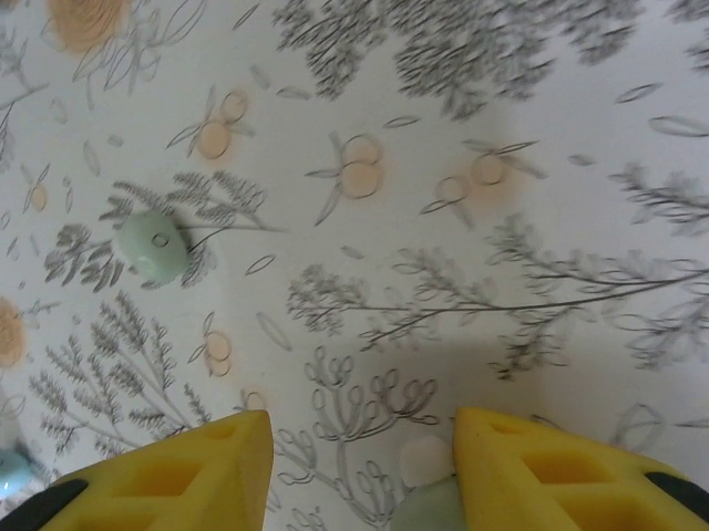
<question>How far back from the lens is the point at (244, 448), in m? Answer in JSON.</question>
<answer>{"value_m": 0.074}</answer>
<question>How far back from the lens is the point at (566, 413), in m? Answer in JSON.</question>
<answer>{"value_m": 0.088}</answer>
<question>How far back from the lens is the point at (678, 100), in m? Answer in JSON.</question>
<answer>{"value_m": 0.076}</answer>
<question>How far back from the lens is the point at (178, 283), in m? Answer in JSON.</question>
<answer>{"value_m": 0.133}</answer>
